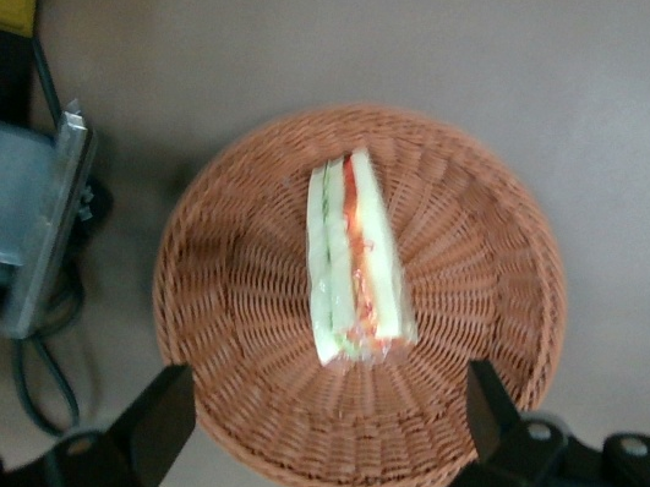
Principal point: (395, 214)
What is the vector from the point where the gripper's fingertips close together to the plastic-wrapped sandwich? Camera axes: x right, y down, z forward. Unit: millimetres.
[-7, -3, 103]
